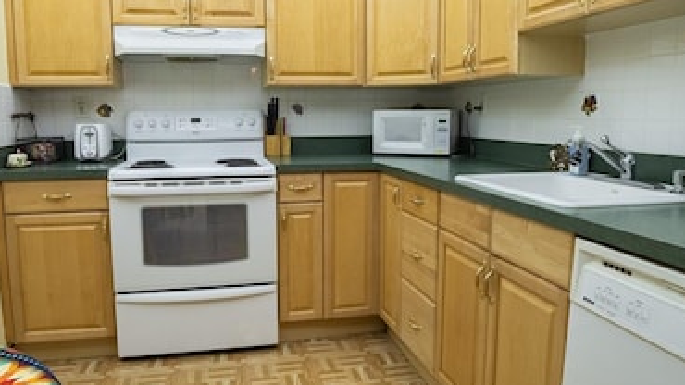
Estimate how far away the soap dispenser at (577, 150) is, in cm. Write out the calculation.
Opposite edges: (579, 130), (580, 175)
Actual span ≈ 17.6 cm
Apparent span = sqrt((580 - 579)^2 + (175 - 130)^2) = 45 px
Focal length ≈ 520 px
Distance = focal length * actual span / apparent span = 520 * 17.6 / 45 = 203.4 cm
